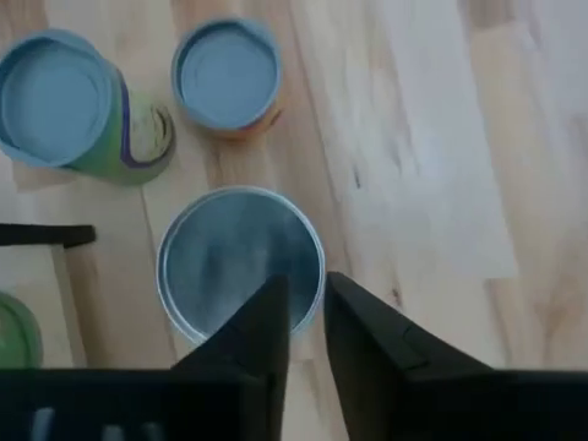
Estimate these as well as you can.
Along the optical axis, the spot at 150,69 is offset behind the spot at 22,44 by 8 cm.
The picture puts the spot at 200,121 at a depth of 22 cm.
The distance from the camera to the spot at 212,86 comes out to 23 cm.
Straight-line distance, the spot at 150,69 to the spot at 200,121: 7 cm.
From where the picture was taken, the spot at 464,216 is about 25 cm away.
